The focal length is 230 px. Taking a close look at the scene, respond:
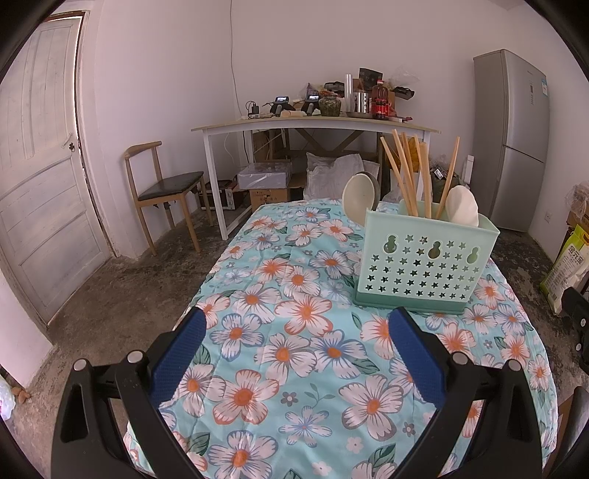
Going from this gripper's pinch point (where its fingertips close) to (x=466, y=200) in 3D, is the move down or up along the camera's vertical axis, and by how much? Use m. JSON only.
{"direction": "up", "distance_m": 0.091}

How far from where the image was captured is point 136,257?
4.077 feet

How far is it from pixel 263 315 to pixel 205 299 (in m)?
0.096

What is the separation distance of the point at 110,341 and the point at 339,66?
8.518 feet

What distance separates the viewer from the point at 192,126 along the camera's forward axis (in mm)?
1546

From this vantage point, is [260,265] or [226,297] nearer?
[226,297]

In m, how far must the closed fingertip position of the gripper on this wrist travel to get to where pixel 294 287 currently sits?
0.178

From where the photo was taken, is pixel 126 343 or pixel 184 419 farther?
pixel 126 343

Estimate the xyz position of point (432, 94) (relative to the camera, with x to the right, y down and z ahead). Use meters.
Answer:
(1.274, -1.413, 1.439)

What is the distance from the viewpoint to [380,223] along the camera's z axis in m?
0.236

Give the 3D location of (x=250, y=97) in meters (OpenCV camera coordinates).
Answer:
(-0.463, -1.575, 1.956)

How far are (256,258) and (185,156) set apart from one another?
5.252 feet

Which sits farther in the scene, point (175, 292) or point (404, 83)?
point (404, 83)

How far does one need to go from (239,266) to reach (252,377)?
20.2 centimetres

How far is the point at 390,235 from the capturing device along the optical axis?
0.240m

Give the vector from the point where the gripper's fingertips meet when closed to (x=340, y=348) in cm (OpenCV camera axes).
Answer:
(5.2, 8.0, 10.6)

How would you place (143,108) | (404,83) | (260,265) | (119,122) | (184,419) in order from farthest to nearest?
1. (404,83)
2. (143,108)
3. (119,122)
4. (260,265)
5. (184,419)

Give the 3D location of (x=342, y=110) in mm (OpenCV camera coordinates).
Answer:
(289, -831, 1167)

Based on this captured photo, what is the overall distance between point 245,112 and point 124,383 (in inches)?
100.11

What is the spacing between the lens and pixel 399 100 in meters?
1.577

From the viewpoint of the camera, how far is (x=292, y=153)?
2.000 metres

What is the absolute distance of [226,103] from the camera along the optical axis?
1.889 metres

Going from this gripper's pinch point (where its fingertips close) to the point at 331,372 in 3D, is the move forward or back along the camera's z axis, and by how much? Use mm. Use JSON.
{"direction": "forward", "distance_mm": 83}

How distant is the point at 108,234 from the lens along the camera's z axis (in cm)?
118.3

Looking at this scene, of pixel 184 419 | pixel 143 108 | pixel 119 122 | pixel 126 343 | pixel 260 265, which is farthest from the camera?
pixel 143 108

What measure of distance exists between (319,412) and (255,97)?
98.45 inches

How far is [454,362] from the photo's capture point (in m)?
0.056
